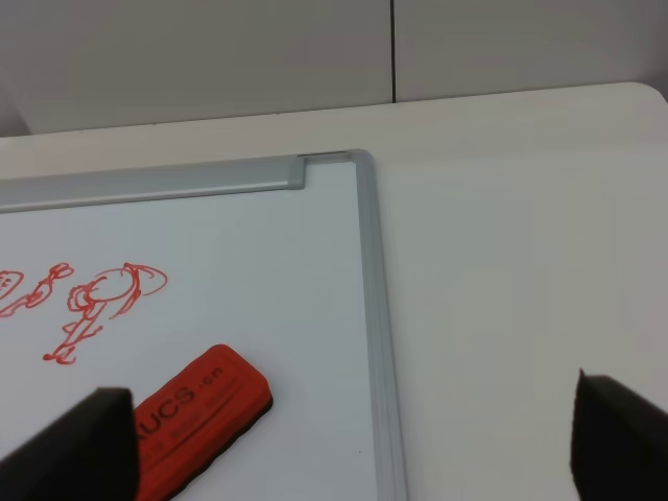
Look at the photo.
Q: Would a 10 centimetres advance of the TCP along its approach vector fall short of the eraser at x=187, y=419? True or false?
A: true
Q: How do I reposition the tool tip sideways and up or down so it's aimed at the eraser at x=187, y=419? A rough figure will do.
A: left by 9 centimetres, then down by 18 centimetres
